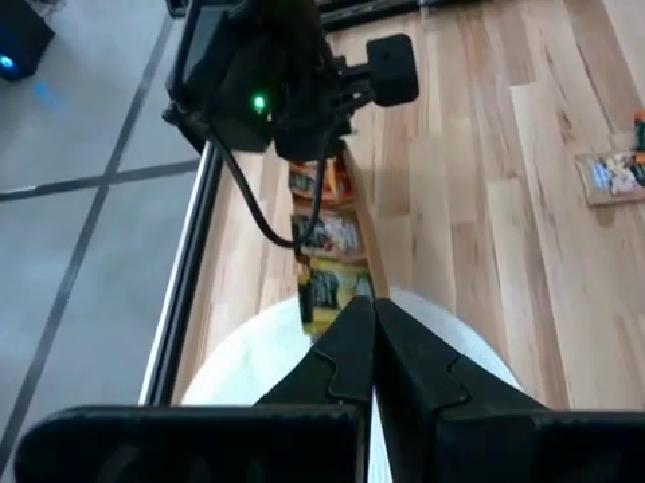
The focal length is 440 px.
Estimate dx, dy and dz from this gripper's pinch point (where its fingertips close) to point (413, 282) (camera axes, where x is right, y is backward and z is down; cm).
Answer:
(8.3, -35.4, 2.4)

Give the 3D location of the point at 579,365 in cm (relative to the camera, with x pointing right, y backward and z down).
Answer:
(22.6, -37.0, 10.9)

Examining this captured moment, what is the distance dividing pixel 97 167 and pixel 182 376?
7.021ft

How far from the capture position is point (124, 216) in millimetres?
2042

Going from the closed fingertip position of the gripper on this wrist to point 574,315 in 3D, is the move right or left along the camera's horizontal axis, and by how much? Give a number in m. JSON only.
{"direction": "right", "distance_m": 0.219}

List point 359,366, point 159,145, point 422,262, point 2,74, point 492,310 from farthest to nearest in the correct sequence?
point 2,74, point 159,145, point 422,262, point 492,310, point 359,366

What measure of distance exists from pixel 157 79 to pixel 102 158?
576 millimetres

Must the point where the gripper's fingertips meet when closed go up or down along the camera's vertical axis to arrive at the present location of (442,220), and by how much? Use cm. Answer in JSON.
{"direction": "up", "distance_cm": 4.3}

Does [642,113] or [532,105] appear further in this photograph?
[532,105]

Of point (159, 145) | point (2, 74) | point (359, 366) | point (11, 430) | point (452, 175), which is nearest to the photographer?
point (359, 366)

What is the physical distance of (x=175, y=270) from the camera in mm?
573

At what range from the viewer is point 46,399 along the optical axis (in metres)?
1.676

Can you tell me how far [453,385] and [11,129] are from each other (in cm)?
350.1

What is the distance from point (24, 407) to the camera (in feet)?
5.543

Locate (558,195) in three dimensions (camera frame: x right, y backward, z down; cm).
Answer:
(25.1, -45.2, -4.9)

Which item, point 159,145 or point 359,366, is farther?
point 159,145

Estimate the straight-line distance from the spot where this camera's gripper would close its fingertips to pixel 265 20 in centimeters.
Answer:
24.7

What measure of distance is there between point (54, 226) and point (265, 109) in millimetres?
2297

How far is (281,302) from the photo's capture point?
50.4cm

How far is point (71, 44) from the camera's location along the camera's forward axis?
314.7cm

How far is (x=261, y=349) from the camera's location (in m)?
0.483

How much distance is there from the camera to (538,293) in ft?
1.352

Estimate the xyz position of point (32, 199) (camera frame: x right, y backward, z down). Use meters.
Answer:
(-1.542, -2.364, -0.226)

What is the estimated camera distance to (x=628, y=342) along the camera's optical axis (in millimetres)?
365

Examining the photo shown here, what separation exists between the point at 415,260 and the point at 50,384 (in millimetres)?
1766

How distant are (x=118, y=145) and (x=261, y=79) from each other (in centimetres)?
234.2

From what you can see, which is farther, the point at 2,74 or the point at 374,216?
the point at 2,74
